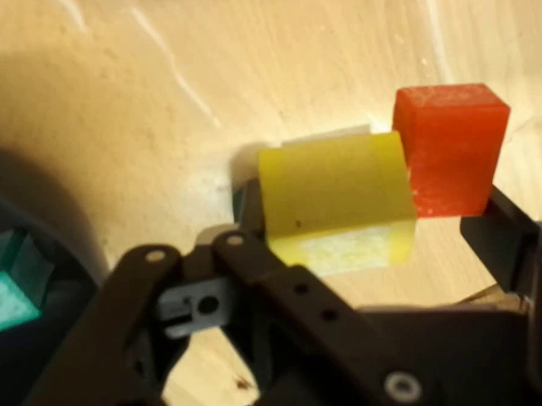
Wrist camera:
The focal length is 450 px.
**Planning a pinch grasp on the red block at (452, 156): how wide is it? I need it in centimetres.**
3.0 cm

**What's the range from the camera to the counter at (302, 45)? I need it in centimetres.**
22.4 cm

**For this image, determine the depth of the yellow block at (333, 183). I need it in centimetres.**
13.5 cm

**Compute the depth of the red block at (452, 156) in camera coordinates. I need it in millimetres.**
141 mm

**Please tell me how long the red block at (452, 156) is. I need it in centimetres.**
4.3 cm

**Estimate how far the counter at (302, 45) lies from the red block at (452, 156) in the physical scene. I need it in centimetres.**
11.3 cm

